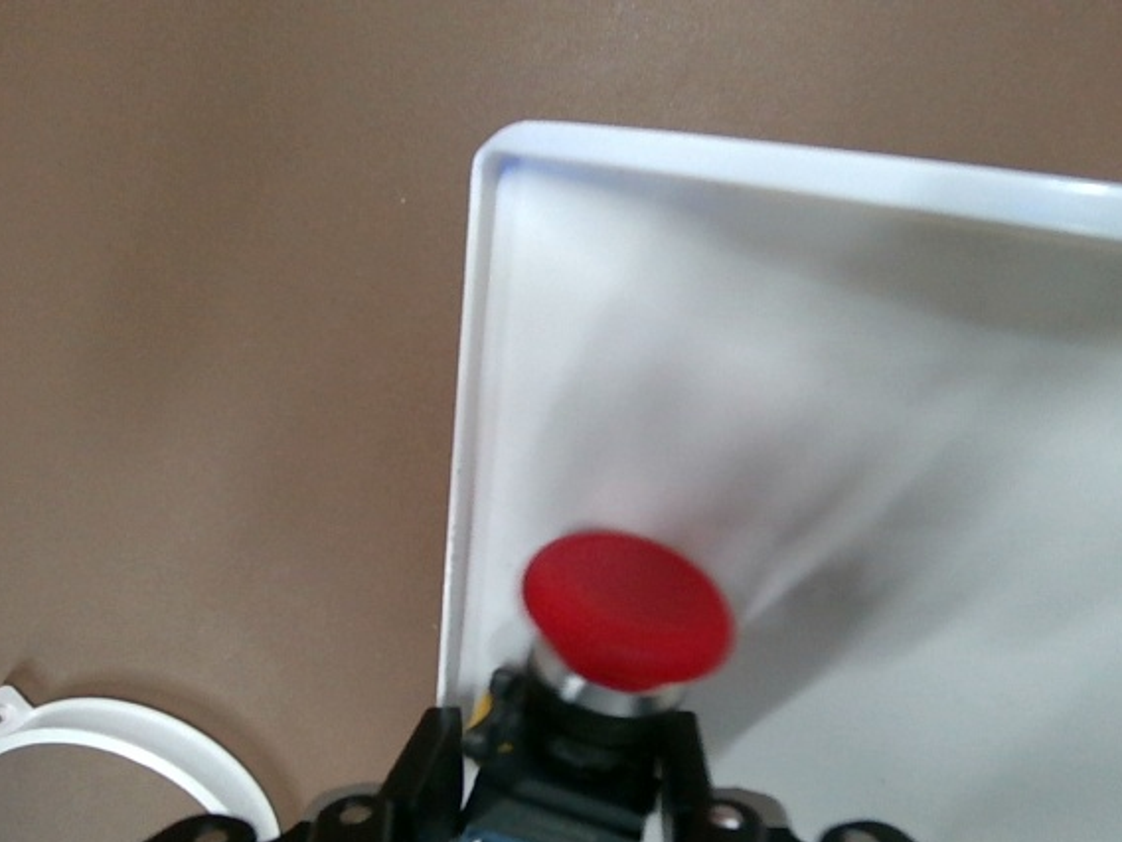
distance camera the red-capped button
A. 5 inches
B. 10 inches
A. 5 inches
